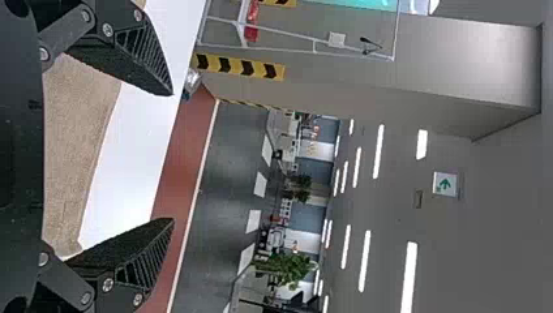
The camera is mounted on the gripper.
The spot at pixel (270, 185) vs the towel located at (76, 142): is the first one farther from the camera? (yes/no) yes
